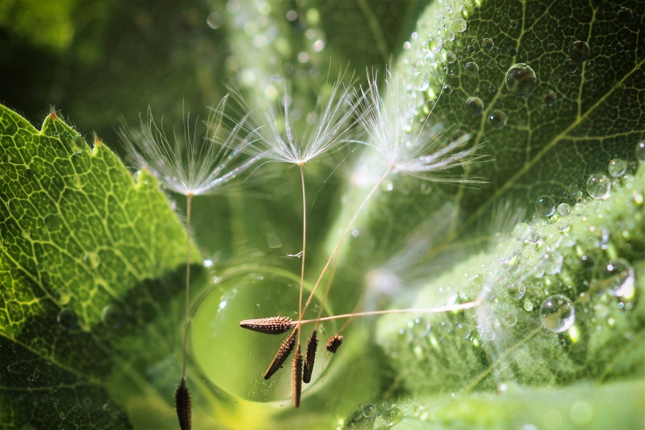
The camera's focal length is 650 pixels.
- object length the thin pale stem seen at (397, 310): 1.1 centimeters.
